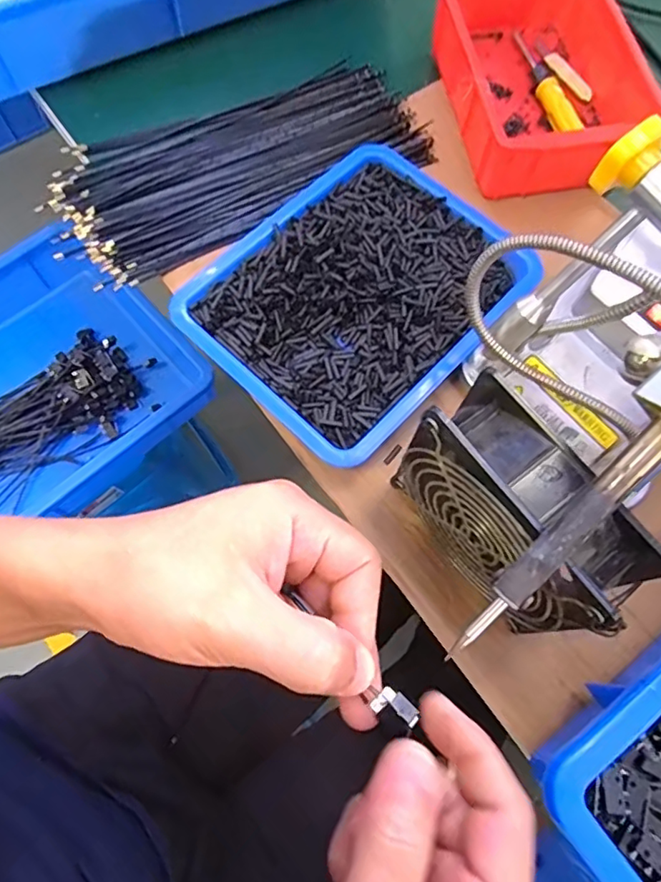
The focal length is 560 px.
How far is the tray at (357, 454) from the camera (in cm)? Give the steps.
Edge pixels: (453, 193), (251, 396)
Physical size ≈ 20.5 cm
Size in the image = √((453 - 251)² + (396 - 193)²) = 286 px
Distance = focal length · physical size / size in the image = 560 · 20.5 / 286 = 40.1 cm
